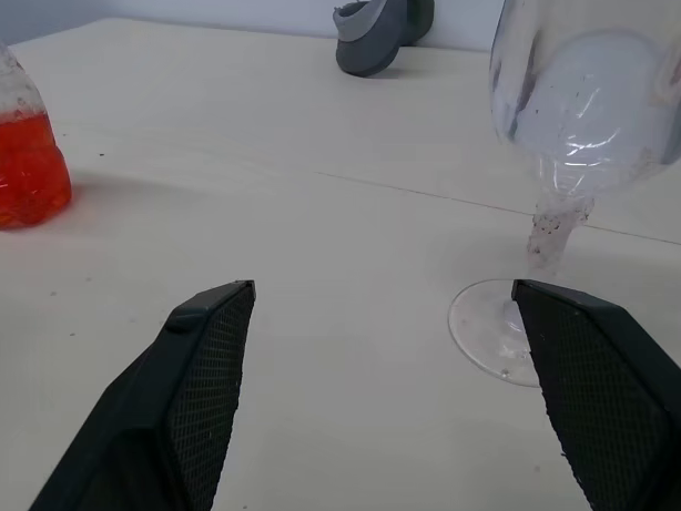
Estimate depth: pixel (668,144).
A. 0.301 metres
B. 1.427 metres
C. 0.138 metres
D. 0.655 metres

C

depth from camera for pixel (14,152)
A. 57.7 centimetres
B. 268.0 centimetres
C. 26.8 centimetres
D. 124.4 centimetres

C

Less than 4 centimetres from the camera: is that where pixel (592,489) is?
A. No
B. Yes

A

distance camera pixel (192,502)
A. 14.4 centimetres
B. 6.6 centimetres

B

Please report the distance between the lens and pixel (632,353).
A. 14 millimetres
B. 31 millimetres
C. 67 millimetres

C

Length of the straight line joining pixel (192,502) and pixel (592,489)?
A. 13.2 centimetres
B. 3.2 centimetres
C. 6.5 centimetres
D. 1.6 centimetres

C

